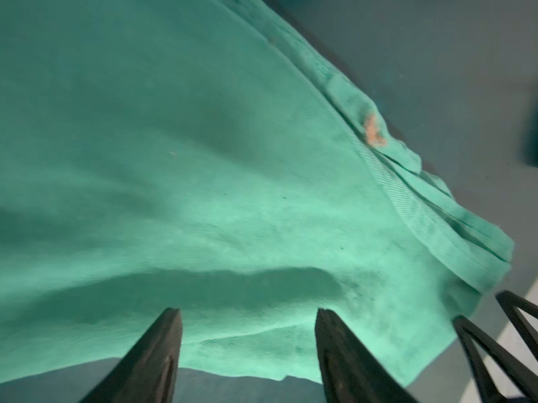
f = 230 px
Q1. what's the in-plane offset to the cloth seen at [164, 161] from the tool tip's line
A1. 5.0 cm left and 4.7 cm up

